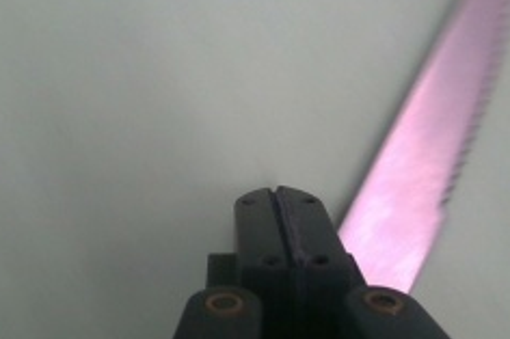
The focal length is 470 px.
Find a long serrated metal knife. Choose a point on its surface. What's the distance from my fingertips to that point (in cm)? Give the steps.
Where the fingertips would meet: at (267, 227), depth: about 11.2 cm
Long serrated metal knife: at (433, 147), depth: about 11.0 cm
Forward = object depth - fingertip depth = 11.0 - 11.2 = -0.2 cm
Right of the fingertips: about 3.9 cm
Down from the fingertips: about -1.9 cm
Total distance = sqrt(forward^2 + right^2 + down^2) = sqrt((-0.2)^2 + 3.9^2 + (-1.9)^2) = 4.3 cm
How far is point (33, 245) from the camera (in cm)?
11.5
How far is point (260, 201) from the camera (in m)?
0.099
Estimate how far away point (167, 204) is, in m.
0.113
